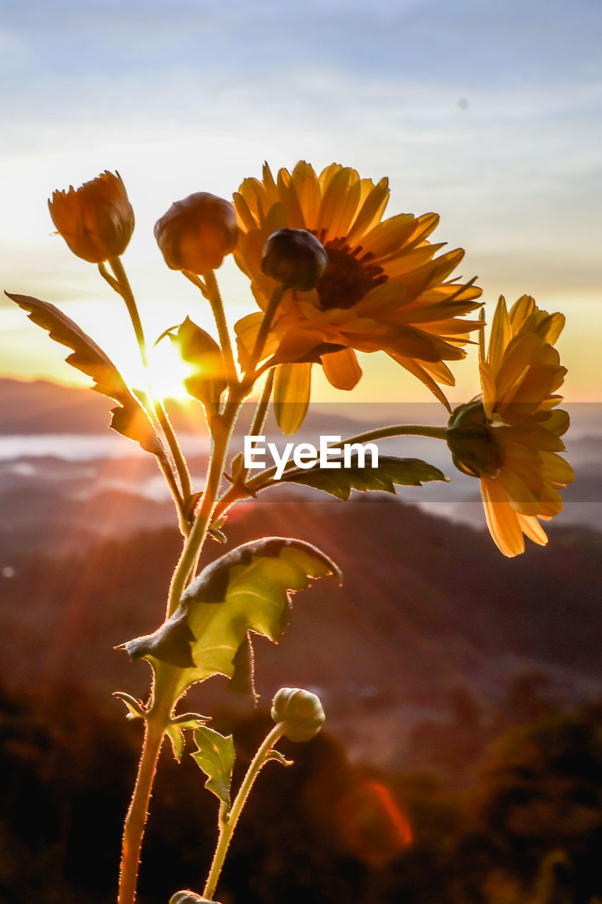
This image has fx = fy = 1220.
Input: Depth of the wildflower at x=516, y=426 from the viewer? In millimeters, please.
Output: I'd estimate 241 mm.
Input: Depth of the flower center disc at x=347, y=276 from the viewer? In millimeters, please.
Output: I'd estimate 252 mm.
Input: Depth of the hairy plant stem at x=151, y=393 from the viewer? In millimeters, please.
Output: I'd estimate 237 mm.
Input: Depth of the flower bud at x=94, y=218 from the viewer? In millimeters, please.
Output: I'd estimate 236 mm.
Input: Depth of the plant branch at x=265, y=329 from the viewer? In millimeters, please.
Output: I'd estimate 218 mm.
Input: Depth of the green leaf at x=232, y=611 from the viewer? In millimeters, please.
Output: I'd estimate 229 mm.
